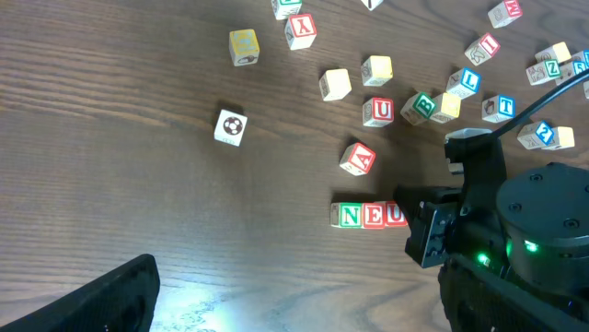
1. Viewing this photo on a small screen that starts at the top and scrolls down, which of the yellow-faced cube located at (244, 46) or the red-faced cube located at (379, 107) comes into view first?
the yellow-faced cube
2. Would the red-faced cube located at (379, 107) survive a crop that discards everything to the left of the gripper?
yes
